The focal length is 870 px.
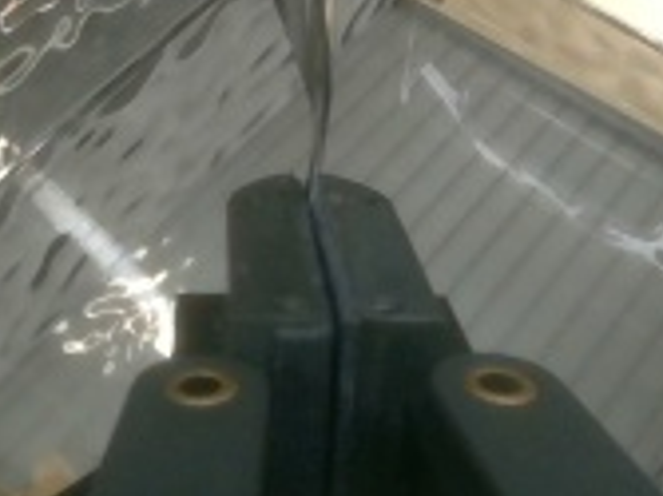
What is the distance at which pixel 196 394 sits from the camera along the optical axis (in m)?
0.07

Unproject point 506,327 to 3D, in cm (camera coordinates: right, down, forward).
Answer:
(4.8, 2.2, 25.4)

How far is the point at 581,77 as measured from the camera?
0.951 ft

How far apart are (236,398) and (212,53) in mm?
170

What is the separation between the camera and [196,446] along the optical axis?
6.4 centimetres

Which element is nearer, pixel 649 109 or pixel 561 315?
pixel 561 315

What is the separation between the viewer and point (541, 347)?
25.2cm

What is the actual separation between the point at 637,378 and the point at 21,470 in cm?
16.8

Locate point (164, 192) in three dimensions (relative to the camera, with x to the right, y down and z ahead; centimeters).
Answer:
(-5.0, -1.6, 25.2)

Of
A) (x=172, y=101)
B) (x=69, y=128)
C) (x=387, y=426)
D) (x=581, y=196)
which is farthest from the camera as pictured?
(x=581, y=196)

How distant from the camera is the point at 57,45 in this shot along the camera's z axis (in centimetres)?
23.9

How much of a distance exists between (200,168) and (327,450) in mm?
187

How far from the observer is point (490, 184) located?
274 mm

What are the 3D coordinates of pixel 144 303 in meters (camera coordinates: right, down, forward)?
(-0.054, 0.016, 0.248)

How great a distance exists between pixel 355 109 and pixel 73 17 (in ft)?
0.31

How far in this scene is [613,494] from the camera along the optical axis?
6.3 centimetres

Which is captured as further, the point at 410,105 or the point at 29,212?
the point at 410,105

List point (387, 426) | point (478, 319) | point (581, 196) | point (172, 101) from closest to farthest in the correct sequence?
point (387, 426) < point (172, 101) < point (478, 319) < point (581, 196)

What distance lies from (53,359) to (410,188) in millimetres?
118

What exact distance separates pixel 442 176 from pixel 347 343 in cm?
19.9

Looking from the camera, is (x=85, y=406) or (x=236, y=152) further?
(x=236, y=152)

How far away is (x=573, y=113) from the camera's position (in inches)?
11.33

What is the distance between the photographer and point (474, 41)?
29.9 cm
